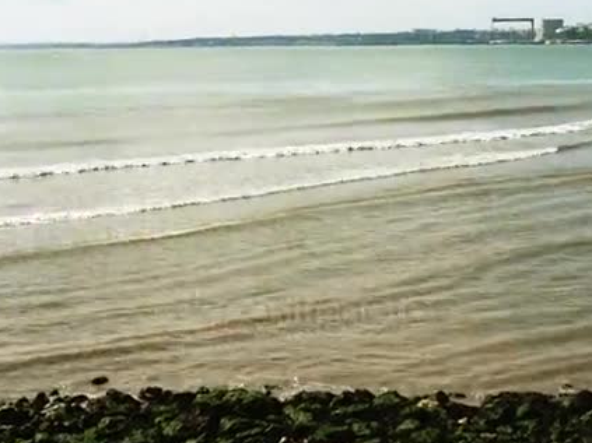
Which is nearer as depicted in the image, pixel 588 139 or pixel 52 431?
pixel 52 431

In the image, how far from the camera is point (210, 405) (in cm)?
1003

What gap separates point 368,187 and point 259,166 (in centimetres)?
509

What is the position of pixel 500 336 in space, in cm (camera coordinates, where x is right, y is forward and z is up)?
(263, 1274, -148)

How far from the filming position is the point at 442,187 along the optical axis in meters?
24.0

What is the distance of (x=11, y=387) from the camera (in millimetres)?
11406

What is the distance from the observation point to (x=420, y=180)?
25230 millimetres

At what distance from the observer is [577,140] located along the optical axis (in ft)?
116

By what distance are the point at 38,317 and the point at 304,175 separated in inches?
528

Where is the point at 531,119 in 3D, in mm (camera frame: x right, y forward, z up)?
(10796, 45408, 4691)

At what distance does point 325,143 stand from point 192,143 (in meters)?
4.72

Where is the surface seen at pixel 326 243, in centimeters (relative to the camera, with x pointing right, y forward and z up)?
(56, 1812, -41)

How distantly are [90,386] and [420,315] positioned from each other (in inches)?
185

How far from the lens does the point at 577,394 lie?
33.3 feet

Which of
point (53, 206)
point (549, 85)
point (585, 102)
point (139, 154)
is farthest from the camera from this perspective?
point (549, 85)

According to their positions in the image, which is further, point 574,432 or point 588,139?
point 588,139

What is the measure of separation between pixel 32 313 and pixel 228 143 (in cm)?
2113

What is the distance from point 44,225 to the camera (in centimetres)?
2034

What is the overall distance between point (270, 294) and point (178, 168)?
1423 cm

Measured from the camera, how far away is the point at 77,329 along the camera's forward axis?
1347cm

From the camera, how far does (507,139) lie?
1438 inches

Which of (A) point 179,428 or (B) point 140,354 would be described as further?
(B) point 140,354

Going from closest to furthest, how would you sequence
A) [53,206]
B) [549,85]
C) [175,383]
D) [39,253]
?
[175,383], [39,253], [53,206], [549,85]
